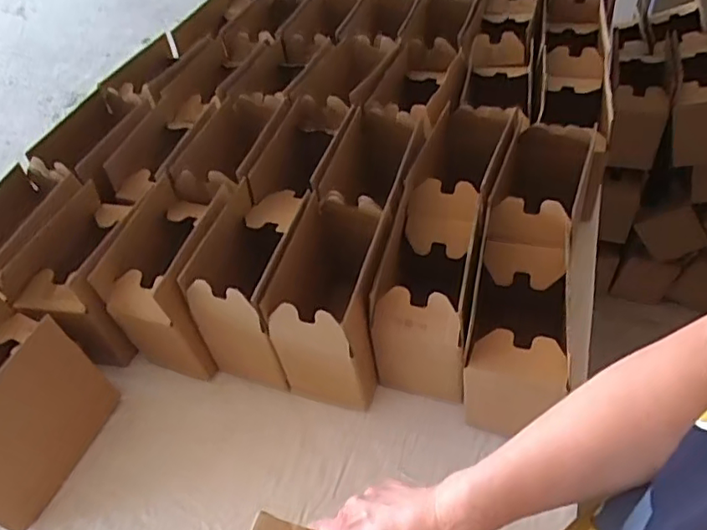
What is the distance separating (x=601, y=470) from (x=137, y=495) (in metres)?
0.533

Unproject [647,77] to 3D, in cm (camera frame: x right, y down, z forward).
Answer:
(63.3, -40.5, 124.1)

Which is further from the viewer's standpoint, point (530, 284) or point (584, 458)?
point (530, 284)

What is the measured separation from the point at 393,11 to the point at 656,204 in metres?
0.751

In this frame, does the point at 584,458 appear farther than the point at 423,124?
No

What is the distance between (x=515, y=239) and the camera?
0.716 m

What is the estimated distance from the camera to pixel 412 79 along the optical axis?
3.354 feet

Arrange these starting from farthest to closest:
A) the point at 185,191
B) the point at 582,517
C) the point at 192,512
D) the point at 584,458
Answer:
1. the point at 185,191
2. the point at 192,512
3. the point at 582,517
4. the point at 584,458

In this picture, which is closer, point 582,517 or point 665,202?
point 582,517

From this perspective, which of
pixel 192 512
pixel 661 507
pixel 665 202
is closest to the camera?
pixel 661 507

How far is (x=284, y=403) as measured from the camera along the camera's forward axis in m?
0.750

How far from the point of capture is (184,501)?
2.193ft

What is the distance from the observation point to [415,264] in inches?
30.50

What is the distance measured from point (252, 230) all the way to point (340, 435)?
0.291 m

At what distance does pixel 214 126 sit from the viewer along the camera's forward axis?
3.138 feet

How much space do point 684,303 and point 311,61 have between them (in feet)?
3.937

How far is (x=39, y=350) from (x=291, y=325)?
0.294 meters

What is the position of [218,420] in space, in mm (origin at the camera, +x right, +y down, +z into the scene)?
(-173, 199, 739)

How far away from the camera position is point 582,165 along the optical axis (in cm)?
85.1

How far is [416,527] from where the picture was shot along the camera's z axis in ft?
1.335

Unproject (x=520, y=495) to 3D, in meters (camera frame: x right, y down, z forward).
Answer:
(0.112, 0.156, 0.389)

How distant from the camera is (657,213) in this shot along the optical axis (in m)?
1.370

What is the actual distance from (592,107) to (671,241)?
0.663m
